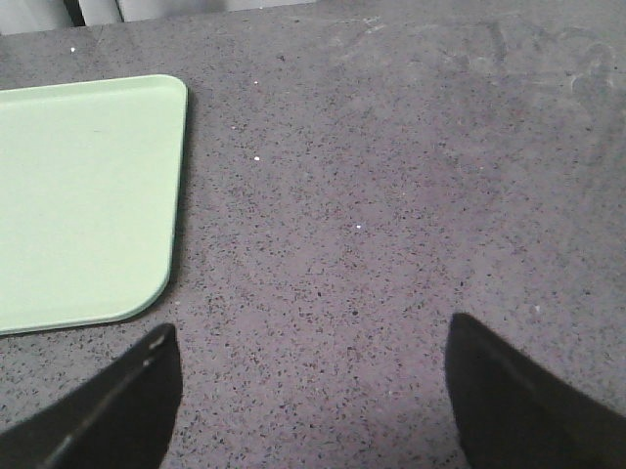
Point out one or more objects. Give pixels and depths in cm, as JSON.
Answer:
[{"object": "table", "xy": [392, 196], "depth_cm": 37.3}]

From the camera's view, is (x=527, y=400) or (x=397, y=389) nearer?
(x=527, y=400)

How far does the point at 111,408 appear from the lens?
78 mm

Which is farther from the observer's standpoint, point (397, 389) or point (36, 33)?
point (36, 33)

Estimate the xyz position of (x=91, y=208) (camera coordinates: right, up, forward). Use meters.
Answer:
(-0.171, 0.011, 0.380)

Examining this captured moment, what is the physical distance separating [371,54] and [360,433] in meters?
0.377

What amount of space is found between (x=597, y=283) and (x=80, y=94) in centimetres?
47.2

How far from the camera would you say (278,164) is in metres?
0.404

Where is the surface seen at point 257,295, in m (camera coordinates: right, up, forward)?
(-0.035, -0.049, 0.324)

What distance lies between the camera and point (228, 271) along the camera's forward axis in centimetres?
33.7

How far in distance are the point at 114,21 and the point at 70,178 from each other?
27.6 cm

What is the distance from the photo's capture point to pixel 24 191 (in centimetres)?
39.6

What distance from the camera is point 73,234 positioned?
0.365m

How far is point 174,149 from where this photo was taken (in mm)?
419

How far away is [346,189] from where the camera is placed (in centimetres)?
38.1

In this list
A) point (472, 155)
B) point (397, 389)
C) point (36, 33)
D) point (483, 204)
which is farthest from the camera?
point (36, 33)

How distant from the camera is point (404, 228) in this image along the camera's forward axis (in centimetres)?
35.3

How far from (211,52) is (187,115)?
110 millimetres
